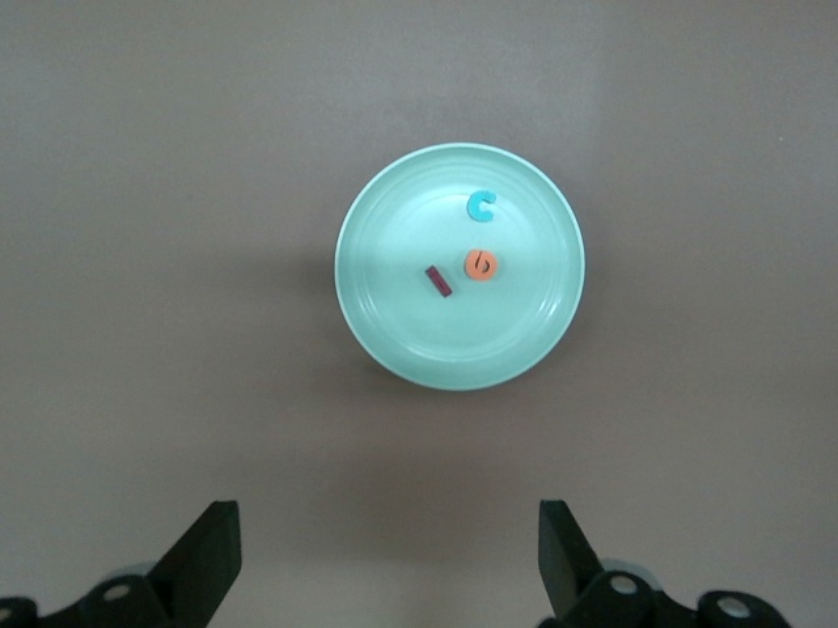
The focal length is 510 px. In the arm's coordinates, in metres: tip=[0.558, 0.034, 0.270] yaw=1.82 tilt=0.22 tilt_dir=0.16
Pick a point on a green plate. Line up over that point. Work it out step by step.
Green plate: at (392, 314)
Where the gripper would land: (416, 295)
Gap right in the picture ≈ -0.020 m
Gap up in the picture ≈ -0.014 m
Picture right, in the arm's axes = (cos(yaw), sin(yaw)) = (cos(1.82), sin(1.82)) = (-0.247, 0.969)
Picture up, in the arm's axes = (-sin(yaw), cos(yaw)) = (-0.969, -0.247)
Move = gap right · picture right + gap up · picture up = -0.020 · (-0.247, 0.969) + (-0.014) · (-0.969, -0.247) = (0.019, -0.016) m
Target = tip + move = (0.558, 0.034) + (0.019, -0.016) = (0.577, 0.018) m
Length of the move = √(0.019² + (-0.016)²) = 0.025 m
Lined up before moving (within 0.02 m)? 0.025 ≥ 0.02, so no
